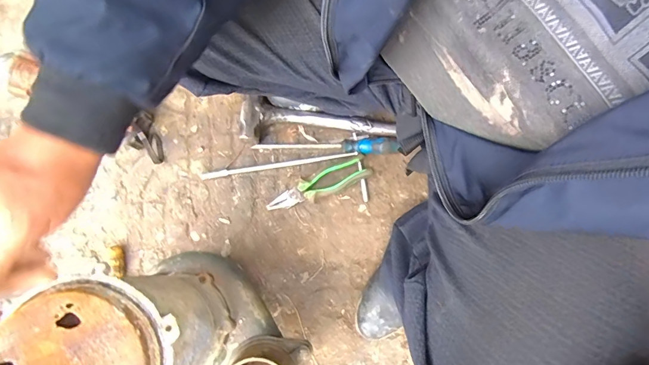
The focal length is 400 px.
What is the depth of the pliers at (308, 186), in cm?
72.2
